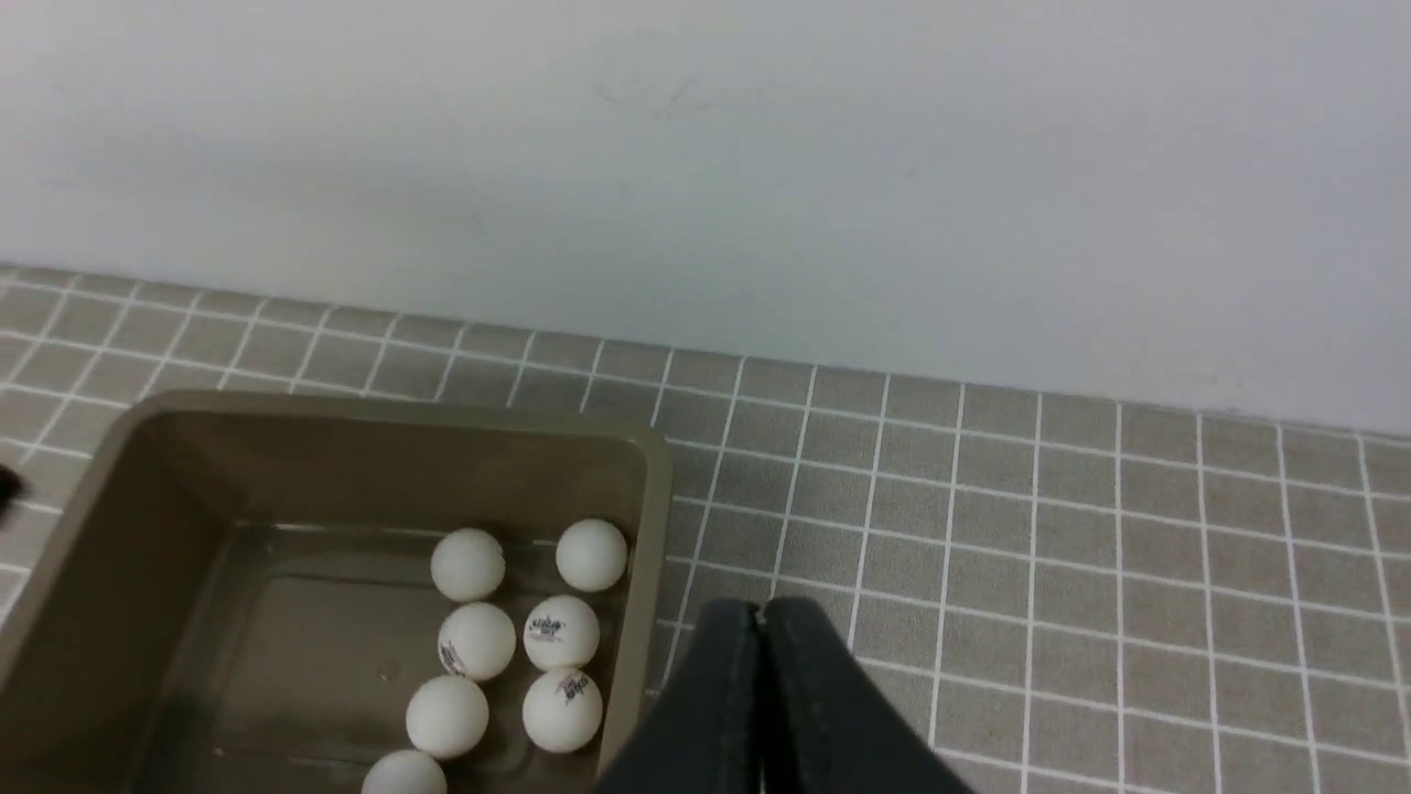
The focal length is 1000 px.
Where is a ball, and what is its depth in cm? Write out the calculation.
Location: (560, 712)
Endpoints: (562, 668), (562, 752)
Size in the image = 752 - 668 = 84 px
True size ≈ 4.0 cm
Distance = focal length · true size / size in the image = 1000 · 4.0 / 84 = 47.6 cm
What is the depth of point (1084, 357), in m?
0.598
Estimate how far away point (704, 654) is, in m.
0.100
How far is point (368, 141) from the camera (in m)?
0.536
